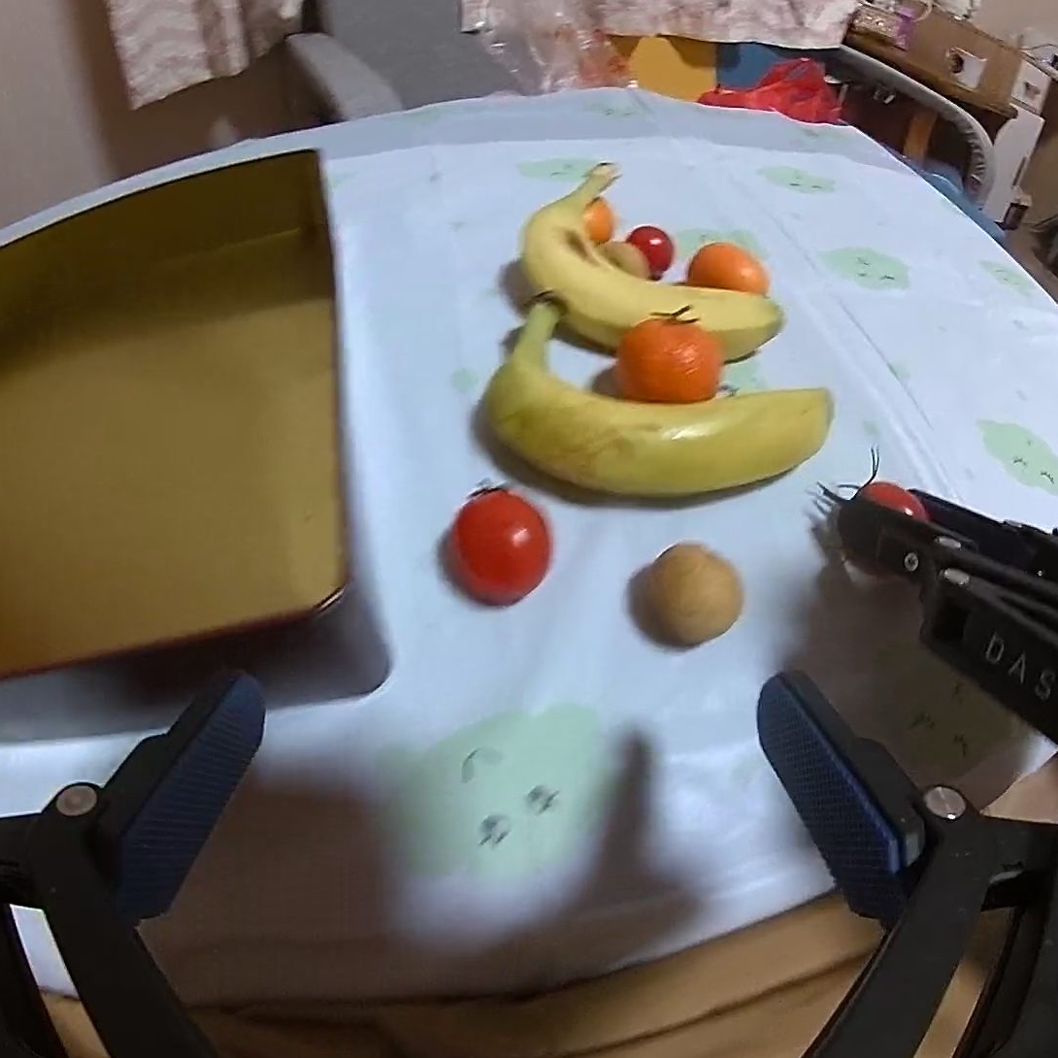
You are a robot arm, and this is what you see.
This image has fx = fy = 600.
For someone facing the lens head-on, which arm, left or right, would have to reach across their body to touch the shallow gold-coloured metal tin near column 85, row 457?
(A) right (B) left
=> B
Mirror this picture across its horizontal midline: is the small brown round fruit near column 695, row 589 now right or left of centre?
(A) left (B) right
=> B
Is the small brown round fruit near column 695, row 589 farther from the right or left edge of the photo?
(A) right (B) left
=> B
